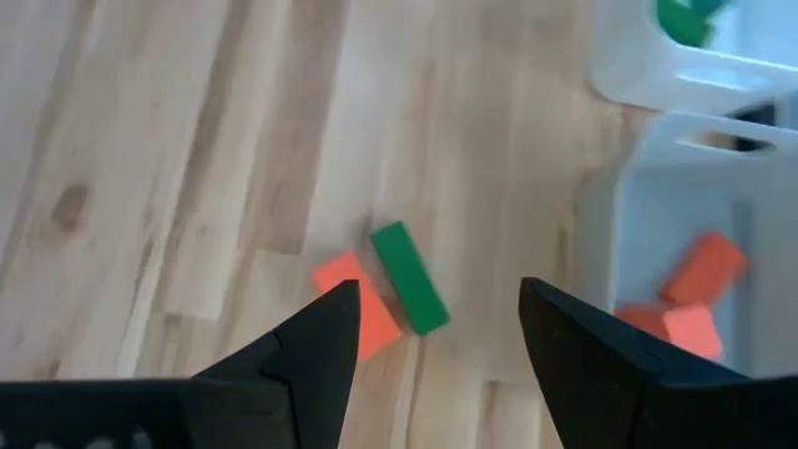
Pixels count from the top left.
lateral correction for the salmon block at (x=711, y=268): right
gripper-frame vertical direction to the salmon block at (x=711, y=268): down
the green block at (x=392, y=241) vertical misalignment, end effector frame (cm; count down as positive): 4.8
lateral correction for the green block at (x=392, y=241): left
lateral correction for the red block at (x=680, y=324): right
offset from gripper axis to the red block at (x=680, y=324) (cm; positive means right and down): (14.6, 7.6)
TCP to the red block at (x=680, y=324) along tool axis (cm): 9.8
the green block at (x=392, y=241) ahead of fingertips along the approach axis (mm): 152
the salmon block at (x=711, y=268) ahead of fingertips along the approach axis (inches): 6.4
